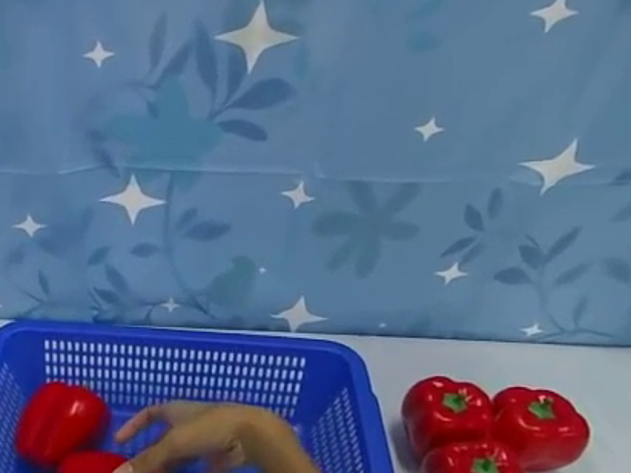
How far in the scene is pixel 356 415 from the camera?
644 millimetres

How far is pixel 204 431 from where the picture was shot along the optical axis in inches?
21.39

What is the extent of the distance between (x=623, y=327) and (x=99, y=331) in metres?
0.558

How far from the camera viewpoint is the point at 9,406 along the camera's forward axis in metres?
0.618

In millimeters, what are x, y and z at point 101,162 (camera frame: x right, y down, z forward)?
(-198, -81, 667)

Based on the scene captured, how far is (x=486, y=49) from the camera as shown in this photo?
2.079ft

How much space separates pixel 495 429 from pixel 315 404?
0.495 ft

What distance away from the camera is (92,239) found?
0.727m

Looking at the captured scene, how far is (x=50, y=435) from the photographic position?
60.1 cm

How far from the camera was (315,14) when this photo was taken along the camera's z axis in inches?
23.31

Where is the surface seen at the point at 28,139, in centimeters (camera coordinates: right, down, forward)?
(-25.4, -10.1, 62.2)

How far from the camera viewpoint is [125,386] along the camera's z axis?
0.658m

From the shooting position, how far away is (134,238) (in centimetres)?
73.0

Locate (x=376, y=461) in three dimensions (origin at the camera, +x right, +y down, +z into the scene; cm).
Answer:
(4.6, 19.6, 59.4)

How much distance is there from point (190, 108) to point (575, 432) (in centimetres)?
45.2
